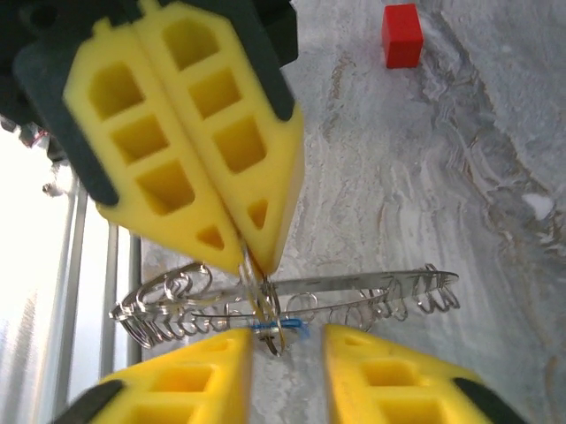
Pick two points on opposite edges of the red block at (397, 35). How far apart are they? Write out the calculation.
True size ~ 3.8 cm
Edges: (382, 35), (422, 35)
Apparent size = 422 - 382 = 40 px
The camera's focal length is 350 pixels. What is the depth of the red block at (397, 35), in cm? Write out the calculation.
Depth = focal length * true size / apparent size = 350 * 3.8 / 40 = 33.2 cm
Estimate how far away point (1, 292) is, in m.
0.258
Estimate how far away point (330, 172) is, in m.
0.280
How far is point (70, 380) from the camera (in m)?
0.221
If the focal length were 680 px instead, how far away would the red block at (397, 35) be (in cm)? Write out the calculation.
Depth = focal length * true size / apparent size = 680 * 3.8 / 40 = 64.6 cm
